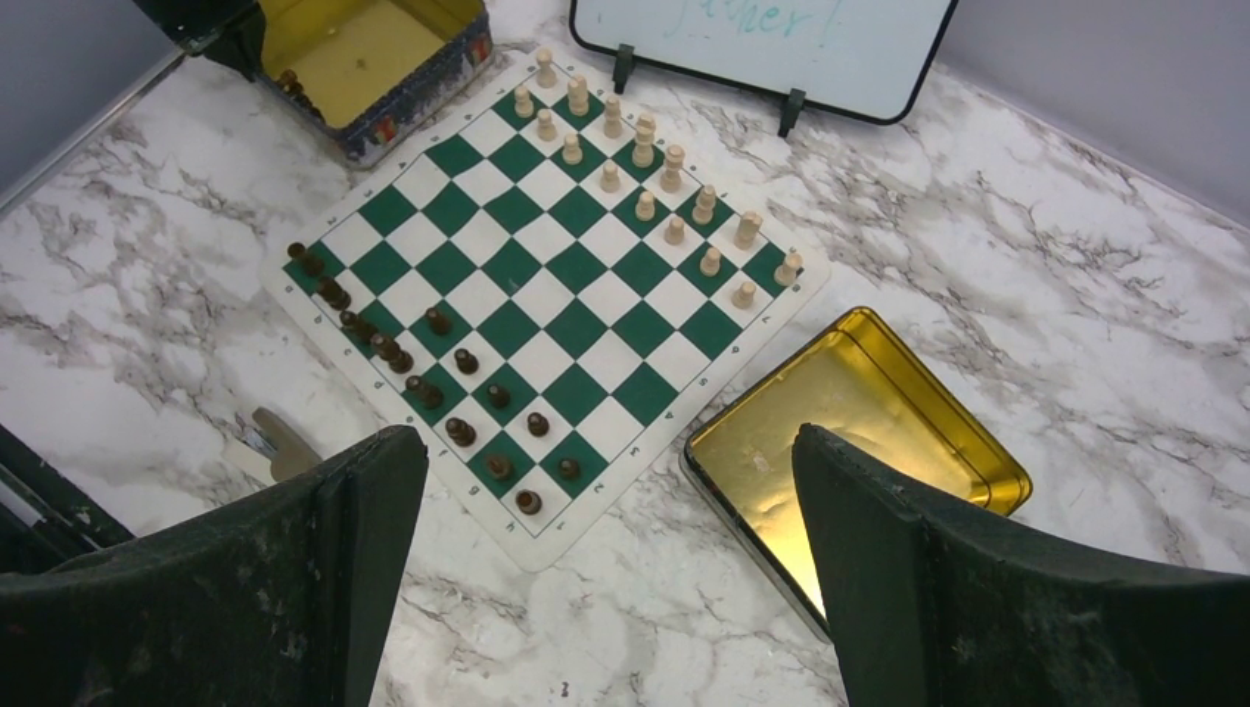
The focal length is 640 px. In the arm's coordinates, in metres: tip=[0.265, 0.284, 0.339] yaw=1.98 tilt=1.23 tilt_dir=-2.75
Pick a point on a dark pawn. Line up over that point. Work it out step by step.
Dark pawn: pixel (423, 389)
Spot straight below the gripper: (609, 546)
Error right in the image ≈ -0.128 m
Error up in the image ≈ 0.104 m
Image right, in the arm's axes = (cos(yaw), sin(yaw)) = (cos(1.98), sin(1.98)) = (-0.398, 0.917)
Image up, in the arm's axes = (-sin(yaw), cos(yaw)) = (-0.917, -0.398)
Move = error right × image right + error up × image up = -0.128 × (-0.398, 0.917) + 0.104 × (-0.917, -0.398) = (-0.044, -0.159) m
Goal = tip + move = (0.265, 0.284) + (-0.044, -0.159) = (0.221, 0.125) m
Distance to move = √((-0.044)² + (-0.159)²) = 0.165 m
Lined up already (within 0.02 m)? 0.165 ≥ 0.02, so no
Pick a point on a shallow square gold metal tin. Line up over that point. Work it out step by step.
Shallow square gold metal tin: pixel (852, 386)
Spot straight below the gripper: (609, 546)
Error right in the image ≈ 0.186 m
Error up in the image ≈ 0.115 m
Image right, in the arm's axes = (cos(yaw), sin(yaw)) = (cos(1.98), sin(1.98)) = (-0.398, 0.917)
Image up, in the arm's axes = (-sin(yaw), cos(yaw)) = (-0.917, -0.398)
Move = error right × image right + error up × image up = 0.186 × (-0.398, 0.917) + 0.115 × (-0.917, -0.398) = (-0.179, 0.125) m
Goal = tip + move = (0.265, 0.284) + (-0.179, 0.125) = (0.086, 0.409) m
Distance to move = √((-0.179)² + 0.125²) = 0.218 m
Lined up already (within 0.02 m)? 0.218 ≥ 0.02, so no
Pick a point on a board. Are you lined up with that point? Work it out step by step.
Board: pixel (484, 231)
Spot straight below the gripper: (609, 546)
Error right in the image ≈ -0.102 m
Error up in the image ≈ 0.247 m
Image right, in the arm's axes = (cos(yaw), sin(yaw)) = (cos(1.98), sin(1.98)) = (-0.398, 0.917)
Image up, in the arm's axes = (-sin(yaw), cos(yaw)) = (-0.917, -0.398)
Move = error right × image right + error up × image up = -0.102 × (-0.398, 0.917) + 0.247 × (-0.917, -0.398) = (-0.186, -0.192) m
Goal = tip + move = (0.265, 0.284) + (-0.186, -0.192) = (0.079, 0.092) m
Distance to move = √((-0.186)² + (-0.192)²) = 0.267 m
Lined up (within 0.02 m)? 0.267 ≥ 0.02, so no
